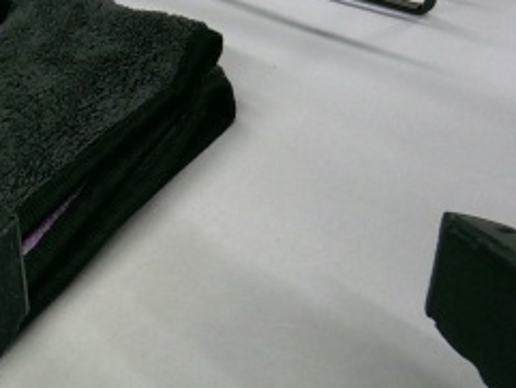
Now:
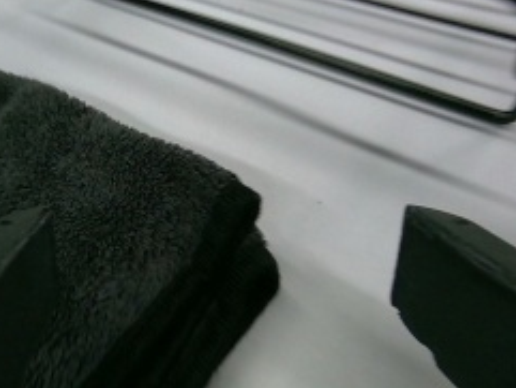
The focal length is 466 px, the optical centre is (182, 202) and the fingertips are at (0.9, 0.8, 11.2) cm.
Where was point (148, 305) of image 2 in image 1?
[134, 111]
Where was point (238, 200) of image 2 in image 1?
[205, 35]
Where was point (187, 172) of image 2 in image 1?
[170, 24]
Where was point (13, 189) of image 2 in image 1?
[39, 46]
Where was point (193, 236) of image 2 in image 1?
[172, 70]
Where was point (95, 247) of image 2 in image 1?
[98, 75]
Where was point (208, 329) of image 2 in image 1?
[178, 133]
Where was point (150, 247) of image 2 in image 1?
[140, 77]
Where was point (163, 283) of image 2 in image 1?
[146, 98]
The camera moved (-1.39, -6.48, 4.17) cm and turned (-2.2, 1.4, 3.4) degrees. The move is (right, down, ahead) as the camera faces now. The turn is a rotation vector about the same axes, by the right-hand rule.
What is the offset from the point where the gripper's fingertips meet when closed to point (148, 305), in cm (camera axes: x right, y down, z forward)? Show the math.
In image 1: (134, 111)
Lens distortion: small
Without the rotation = (134, 111) rotated by (2.2, -1.4, -3.4) degrees = (116, 95)
Parallax in y = 95 − 305 = -210 px
Pixels from centre = 95 − 202 = -107 px
Depth = (focal length × move down − pixels from centre × move ahead) ÷ parallax = (466 × (-6.48) − (-107) × 4.17) ÷ (-210) = (-3019.68 − (-446.19)) ÷ (-210) = -2573.49 ÷ (-210) = 12.3 cm
Right of the camera = (x − centre x) × depth ÷ focal length = (148 − 182) × 12.3 ÷ 466 = -0.9 cm
Down from the camera = (y − centre y) × depth ÷ focal length = (305 − 202) × 12.3 ÷ 466 = 2.7 cm
Offset = (right, down, depth) − fingertips = (-0.9, 2.7, 12.3) − (0.9, 0.8, 11.2) = (-1.8, 1.9, 1.1) cm
Would closing now pinch that exact spot? no
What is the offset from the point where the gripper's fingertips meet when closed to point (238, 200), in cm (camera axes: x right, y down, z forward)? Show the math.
In image 1: (205, 35)
Lens distortion: small
Without the rotation = (205, 35) rotated by (2.2, -1.4, -3.4) degrees = (183, 14)
Parallax in y = 14 − 200 = -186 px
Pixels from centre = 14 − 202 = -188 px
Depth = (focal length × move down − pixels from centre × move ahead) ÷ parallax = (466 × (-6.48) − (-188) × 4.17) ÷ (-186) = (-3019.68 − (-783.96)) ÷ (-186) = -2235.72 ÷ (-186) = 12.0 cm
Right of the camera = (x − centre x) × depth ÷ focal length = (238 − 182) × 12.0 ÷ 466 = 1.4 cm
Down from the camera = (y − centre y) × depth ÷ focal length = (200 − 202) × 12.0 ÷ 466 = -0.1 cm
Offset = (right, down, depth) − fingertips = (1.4, -0.1, 12.0) − (0.9, 0.8, 11.2) = (0.5, -0.9, 0.8) cm
Would closing now pinch that exact spot? maybe
